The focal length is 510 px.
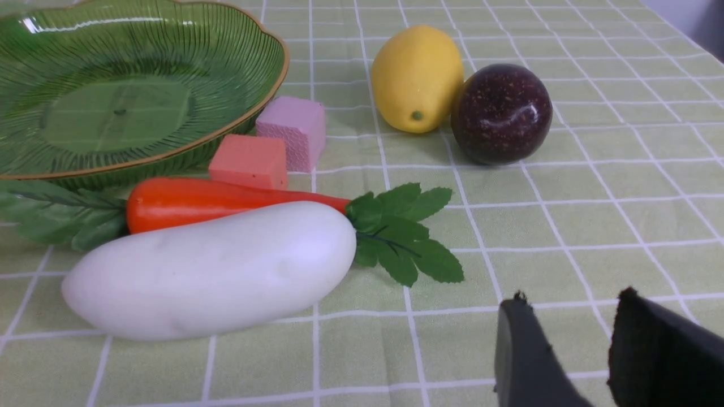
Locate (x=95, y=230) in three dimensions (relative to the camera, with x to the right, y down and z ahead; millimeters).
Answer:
(-142, 9, 264)

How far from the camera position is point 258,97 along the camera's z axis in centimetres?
37.8

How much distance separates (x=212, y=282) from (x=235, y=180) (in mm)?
83

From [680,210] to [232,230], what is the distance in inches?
10.72

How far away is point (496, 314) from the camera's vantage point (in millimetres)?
261

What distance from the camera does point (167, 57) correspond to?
0.438m

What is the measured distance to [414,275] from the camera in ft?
0.861

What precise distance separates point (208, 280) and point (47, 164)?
0.645ft

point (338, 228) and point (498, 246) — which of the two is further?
point (498, 246)

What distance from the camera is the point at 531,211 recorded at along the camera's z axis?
319mm

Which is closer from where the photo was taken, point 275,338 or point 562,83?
point 275,338

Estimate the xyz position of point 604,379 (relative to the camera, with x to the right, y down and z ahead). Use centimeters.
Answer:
(10.6, 7.6, 23.6)

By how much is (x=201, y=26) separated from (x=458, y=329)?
0.337 meters

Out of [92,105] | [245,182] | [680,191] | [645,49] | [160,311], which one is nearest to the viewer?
[160,311]

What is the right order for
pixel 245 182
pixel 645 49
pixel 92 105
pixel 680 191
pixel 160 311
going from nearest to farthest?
pixel 160 311
pixel 245 182
pixel 680 191
pixel 92 105
pixel 645 49

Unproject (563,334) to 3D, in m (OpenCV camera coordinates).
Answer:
(0.094, 0.060, 0.254)

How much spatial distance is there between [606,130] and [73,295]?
359 millimetres

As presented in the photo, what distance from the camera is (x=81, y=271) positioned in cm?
22.5

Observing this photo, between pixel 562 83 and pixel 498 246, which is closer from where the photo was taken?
pixel 498 246

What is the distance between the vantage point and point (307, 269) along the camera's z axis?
232 millimetres

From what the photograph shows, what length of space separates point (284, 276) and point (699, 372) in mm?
171

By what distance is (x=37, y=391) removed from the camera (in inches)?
8.82

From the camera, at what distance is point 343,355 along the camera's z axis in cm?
24.2
